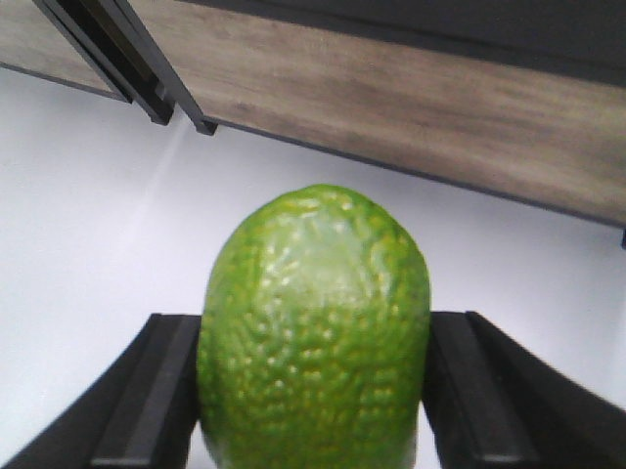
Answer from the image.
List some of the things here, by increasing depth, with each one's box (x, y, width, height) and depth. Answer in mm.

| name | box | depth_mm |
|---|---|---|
| wooden furniture | [103, 0, 523, 227] | 713 |
| wooden furniture | [0, 0, 126, 101] | 1056 |

